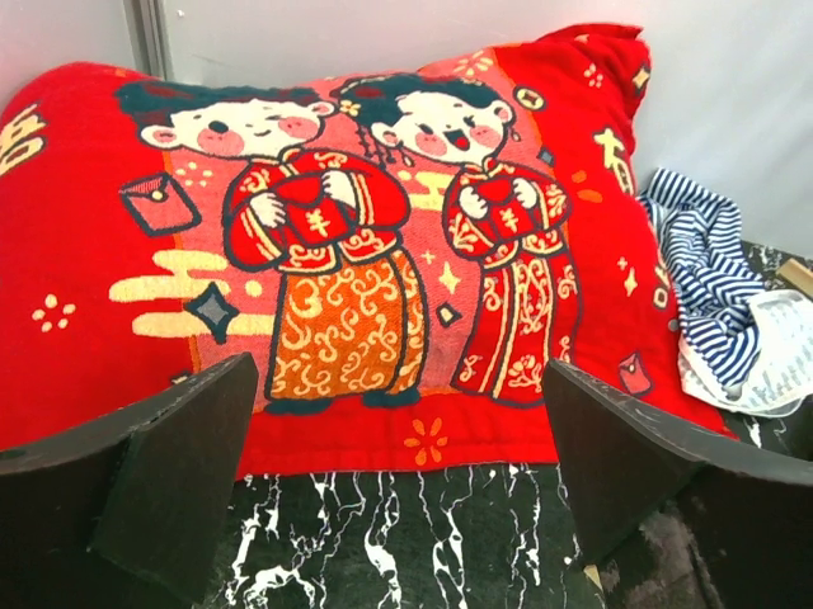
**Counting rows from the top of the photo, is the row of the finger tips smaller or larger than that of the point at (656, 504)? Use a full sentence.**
The row number is smaller for the finger tips.

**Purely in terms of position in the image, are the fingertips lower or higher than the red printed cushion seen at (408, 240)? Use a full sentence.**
The fingertips are lower in the image.

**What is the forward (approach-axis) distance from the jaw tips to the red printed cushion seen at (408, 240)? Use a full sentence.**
The forward offset of the red printed cushion seen at (408, 240) from the gripper's fingertips along the approach axis is 203 mm.

